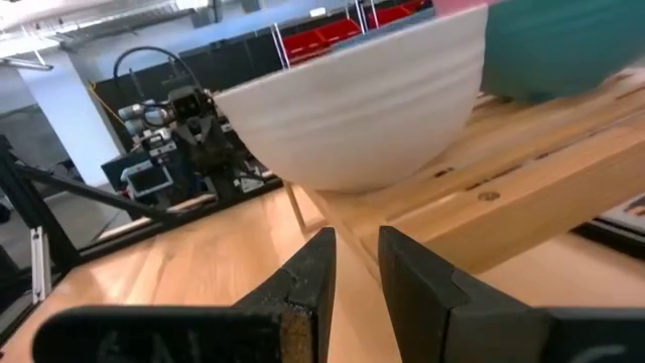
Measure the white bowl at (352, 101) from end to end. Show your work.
Physical size: about 11.1 cm
Endpoints: (254, 154), (481, 78)
Size in the image = sqrt((481 - 254)^2 + (154 - 78)^2) = 239 px
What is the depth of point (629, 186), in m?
0.139
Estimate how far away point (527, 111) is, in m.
0.214
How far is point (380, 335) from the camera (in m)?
0.295
